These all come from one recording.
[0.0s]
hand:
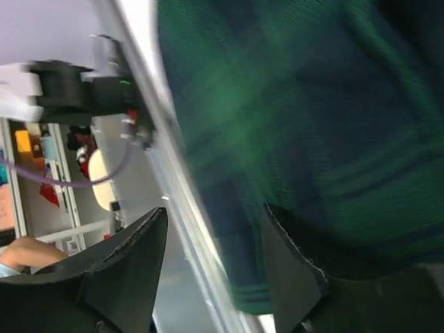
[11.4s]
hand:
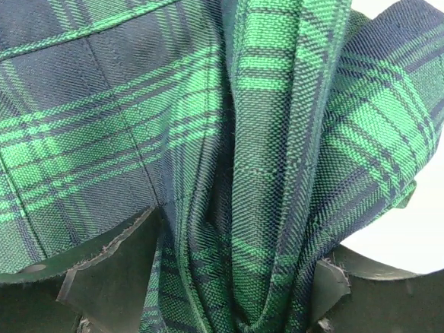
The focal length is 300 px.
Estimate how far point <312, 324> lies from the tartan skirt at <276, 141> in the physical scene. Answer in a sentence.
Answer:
That's roughly 5.3 cm.
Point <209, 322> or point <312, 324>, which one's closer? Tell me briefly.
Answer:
Closer: point <312, 324>
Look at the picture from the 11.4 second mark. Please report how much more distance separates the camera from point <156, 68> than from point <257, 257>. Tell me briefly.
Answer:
Just about 4.6 cm.
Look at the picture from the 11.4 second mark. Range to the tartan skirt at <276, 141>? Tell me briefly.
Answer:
Depth: 8.8 cm.
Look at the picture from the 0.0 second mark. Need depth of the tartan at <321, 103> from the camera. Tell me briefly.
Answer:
10.5 cm or so.
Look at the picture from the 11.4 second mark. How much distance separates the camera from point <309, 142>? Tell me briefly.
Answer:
About 8.6 cm.
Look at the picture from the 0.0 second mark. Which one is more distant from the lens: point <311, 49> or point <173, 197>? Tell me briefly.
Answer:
Point <173, 197>, by depth.
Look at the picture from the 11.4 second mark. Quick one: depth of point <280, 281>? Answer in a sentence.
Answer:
It's about 9.2 cm away.
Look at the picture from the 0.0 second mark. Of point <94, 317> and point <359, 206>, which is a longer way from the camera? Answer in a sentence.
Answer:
Point <359, 206> is more distant.
